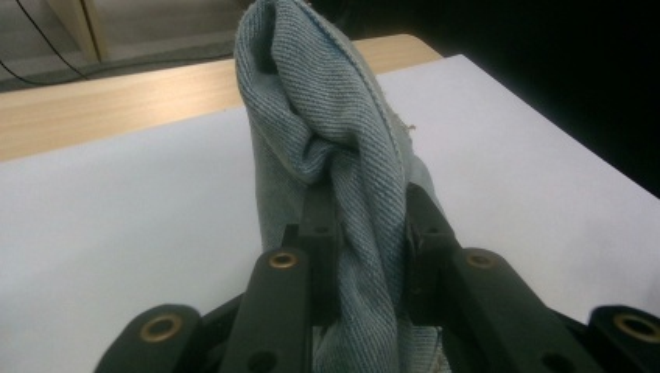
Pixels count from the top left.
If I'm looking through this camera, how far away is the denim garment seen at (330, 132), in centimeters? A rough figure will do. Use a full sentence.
The distance from the camera to the denim garment seen at (330, 132) is 9cm.
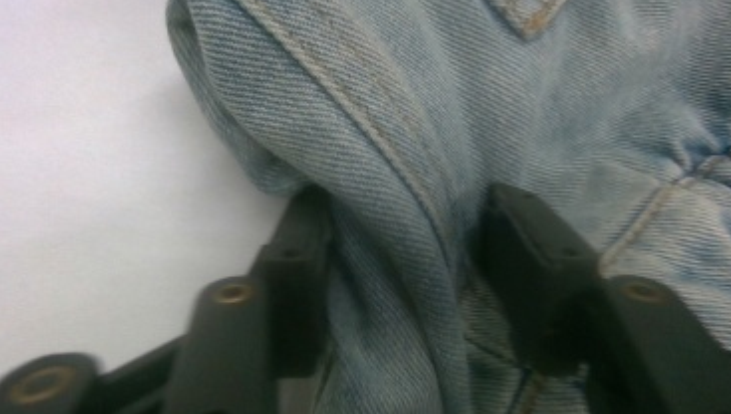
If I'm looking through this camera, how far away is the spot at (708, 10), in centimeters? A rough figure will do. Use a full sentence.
The distance from the camera to the spot at (708, 10) is 14cm.
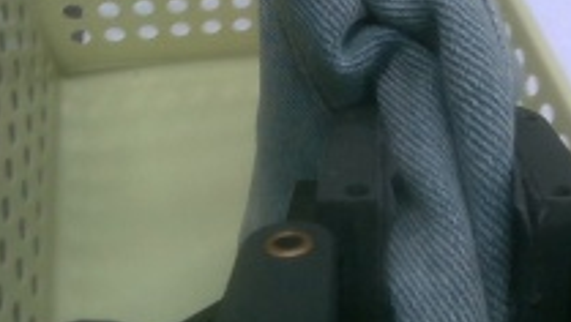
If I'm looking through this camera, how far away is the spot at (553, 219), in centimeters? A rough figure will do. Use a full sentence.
The distance from the camera to the spot at (553, 219) is 7cm.
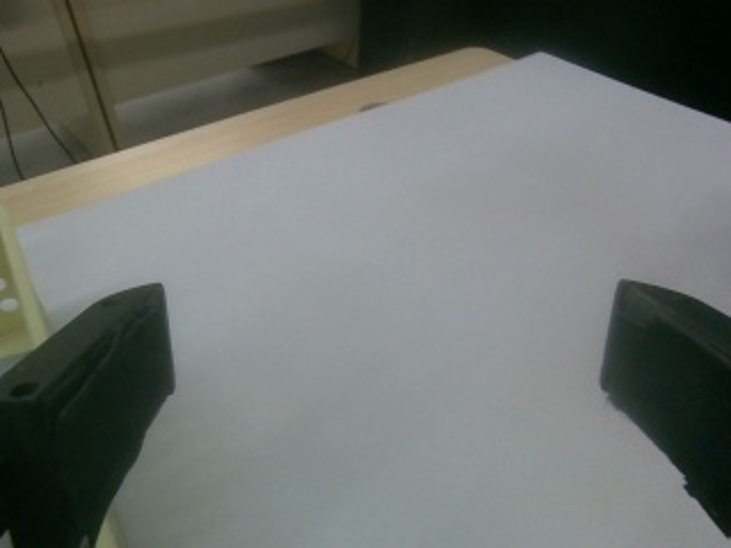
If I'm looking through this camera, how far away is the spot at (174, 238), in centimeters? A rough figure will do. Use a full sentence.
The distance from the camera to the spot at (174, 238) is 34cm.
